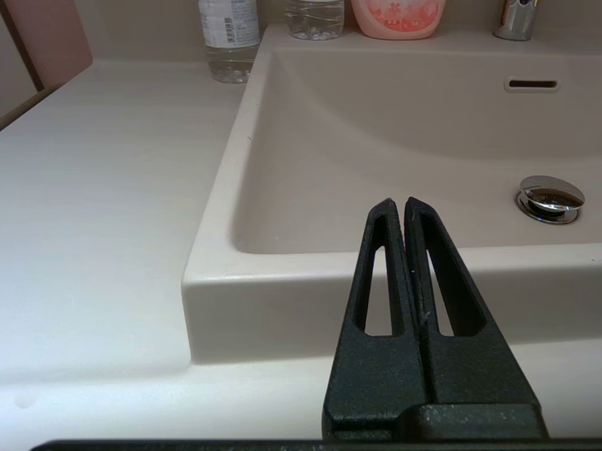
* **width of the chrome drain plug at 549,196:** 5.9 centimetres.
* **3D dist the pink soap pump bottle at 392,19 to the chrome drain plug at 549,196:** 25.2 centimetres.
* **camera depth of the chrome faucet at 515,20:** 47.6 centimetres.
